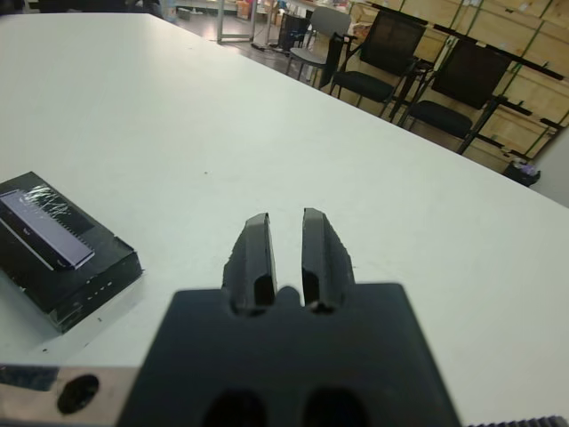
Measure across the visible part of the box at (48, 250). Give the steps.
Real size ≈ 5.9 cm
Endpoints: (14, 284), (86, 213)
Apparent size = √((86 - 14)² + (284 - 213)²) = 101 px
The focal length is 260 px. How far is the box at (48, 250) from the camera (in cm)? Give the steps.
Depth = focal length × real size / apparent size = 260 × 5.9 / 101 = 15.2 cm
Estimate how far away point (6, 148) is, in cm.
23.8
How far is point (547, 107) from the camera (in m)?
1.85
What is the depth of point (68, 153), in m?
0.25
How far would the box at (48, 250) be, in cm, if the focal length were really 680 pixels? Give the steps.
Depth = focal length × real size / apparent size = 680 × 5.9 / 101 = 39.7 cm
